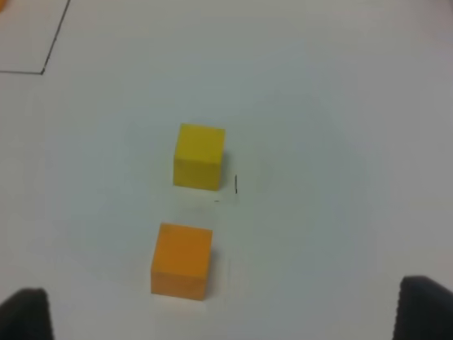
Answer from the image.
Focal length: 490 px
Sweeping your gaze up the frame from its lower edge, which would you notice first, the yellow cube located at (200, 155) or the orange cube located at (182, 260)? the orange cube
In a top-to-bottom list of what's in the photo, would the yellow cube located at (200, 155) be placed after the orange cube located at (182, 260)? no
